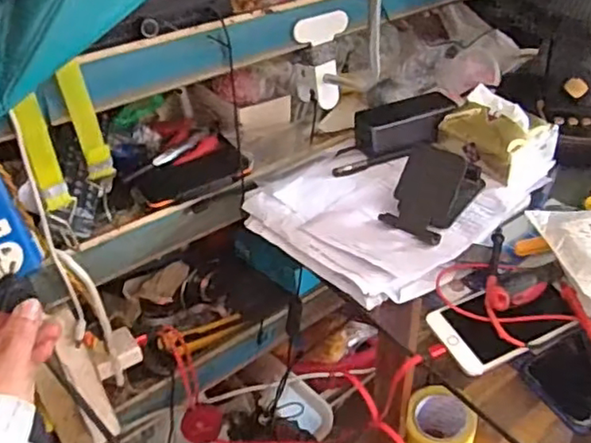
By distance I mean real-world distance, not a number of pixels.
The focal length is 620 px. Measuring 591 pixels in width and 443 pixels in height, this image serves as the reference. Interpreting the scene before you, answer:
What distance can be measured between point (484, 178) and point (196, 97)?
0.432m

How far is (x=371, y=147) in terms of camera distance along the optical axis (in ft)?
2.467

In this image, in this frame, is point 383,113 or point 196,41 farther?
point 383,113

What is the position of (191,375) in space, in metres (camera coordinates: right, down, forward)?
(-0.133, 0.202, 0.866)

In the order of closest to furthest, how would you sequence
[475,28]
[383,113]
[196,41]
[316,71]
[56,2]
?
[56,2] < [196,41] < [316,71] < [383,113] < [475,28]

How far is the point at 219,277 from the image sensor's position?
106.4 centimetres

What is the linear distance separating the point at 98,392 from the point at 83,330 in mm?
98

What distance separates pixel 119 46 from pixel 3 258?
0.213 meters

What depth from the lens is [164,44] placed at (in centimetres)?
60.5

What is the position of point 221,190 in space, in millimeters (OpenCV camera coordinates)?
(-82, -37, 732)

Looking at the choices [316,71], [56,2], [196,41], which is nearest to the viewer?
[56,2]

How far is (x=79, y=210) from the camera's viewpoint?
0.708 metres

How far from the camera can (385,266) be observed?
0.590 meters

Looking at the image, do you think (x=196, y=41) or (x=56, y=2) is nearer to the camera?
(x=56, y=2)

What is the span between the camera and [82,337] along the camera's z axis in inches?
27.69

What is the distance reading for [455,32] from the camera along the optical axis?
3.277 feet

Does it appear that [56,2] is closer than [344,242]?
Yes

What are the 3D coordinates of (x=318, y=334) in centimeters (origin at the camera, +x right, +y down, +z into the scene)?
(4.4, 18.5, 104.9)

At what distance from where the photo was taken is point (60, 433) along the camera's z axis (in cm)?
79.4

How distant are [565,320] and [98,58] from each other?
0.495 m

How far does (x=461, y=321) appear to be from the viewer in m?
0.580

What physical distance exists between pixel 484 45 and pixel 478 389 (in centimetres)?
59.4

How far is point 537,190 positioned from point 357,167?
0.722ft
